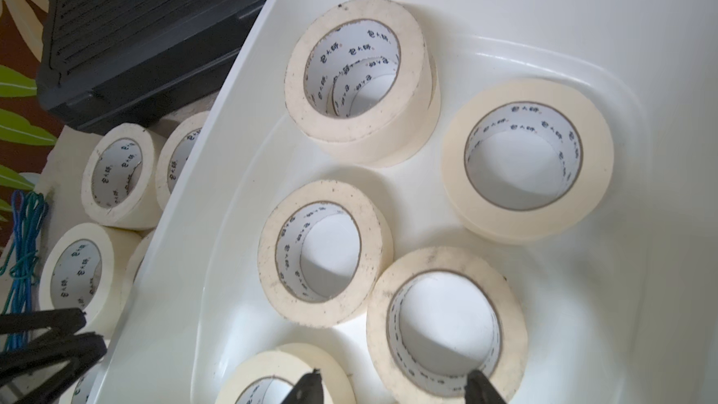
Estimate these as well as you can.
Tallying items from right to left across the image, does the cream masking-tape roll at (118, 179) get tallied before the removed art tape roll at (528, 106)? -> no
Sweeping across the image from its right edge, which of the cream masking-tape roll at (118, 179) or the removed art tape roll at (528, 106) would the gripper draw level with first? -> the removed art tape roll
If the cream masking-tape roll at (118, 179) and the removed art tape roll at (528, 106) were towed in a line straight toward the camera, would the removed art tape roll at (528, 106) be in front? -> yes
If someone said the cream masking-tape roll at (118, 179) is nearer the camera than the removed art tape roll at (528, 106), would they be right or wrong? -> wrong
